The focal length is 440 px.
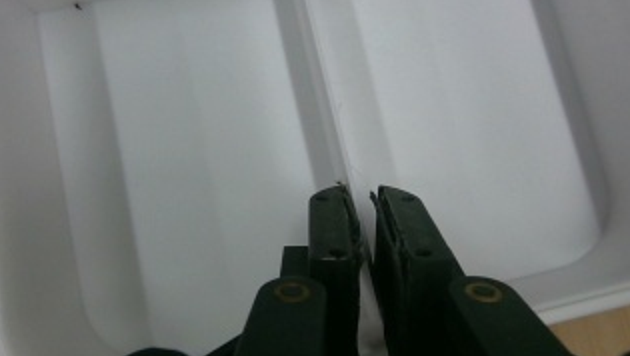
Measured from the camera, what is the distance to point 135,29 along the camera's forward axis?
196 millimetres

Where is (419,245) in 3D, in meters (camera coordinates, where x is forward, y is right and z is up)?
(0.080, 0.019, -0.012)

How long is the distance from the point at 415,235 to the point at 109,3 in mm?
182

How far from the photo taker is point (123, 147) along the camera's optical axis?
0.615ft

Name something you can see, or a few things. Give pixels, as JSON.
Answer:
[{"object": "tray", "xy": [501, 85]}]

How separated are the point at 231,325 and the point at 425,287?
0.120 meters

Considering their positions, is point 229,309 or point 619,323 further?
point 619,323

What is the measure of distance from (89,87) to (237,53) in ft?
0.215

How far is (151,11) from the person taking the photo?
0.197 metres

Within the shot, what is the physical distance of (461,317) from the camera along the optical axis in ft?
0.212

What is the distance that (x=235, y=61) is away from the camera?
7.61 inches

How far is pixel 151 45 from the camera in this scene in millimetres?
195

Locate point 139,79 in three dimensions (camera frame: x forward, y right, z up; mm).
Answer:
(192, -76, 43)

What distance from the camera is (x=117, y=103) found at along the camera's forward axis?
0.190m

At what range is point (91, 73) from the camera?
7.55 inches

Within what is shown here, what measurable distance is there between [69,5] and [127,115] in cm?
5.5
